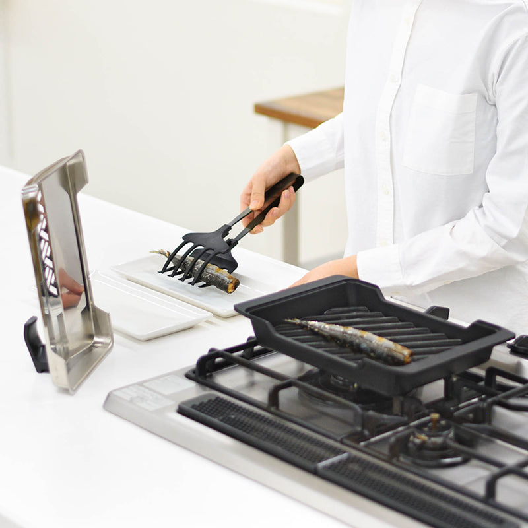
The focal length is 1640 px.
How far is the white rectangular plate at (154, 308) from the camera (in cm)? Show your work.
Opposite edges: (91, 274), (204, 321)
Actual size ≈ 18.1 cm
Apparent size = √((204 − 91)² + (321 − 274)²) = 122 px
Distance = focal length × actual size / apparent size = 1640 × 18.1 / 122 = 243.3 cm
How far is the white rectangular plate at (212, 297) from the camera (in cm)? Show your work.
Opposite edges: (112, 269), (299, 275)
Actual size ≈ 29.2 cm
Apparent size = √((299 − 112)² + (275 − 269)²) = 187 px
Distance = focal length × actual size / apparent size = 1640 × 29.2 / 187 = 256.1 cm
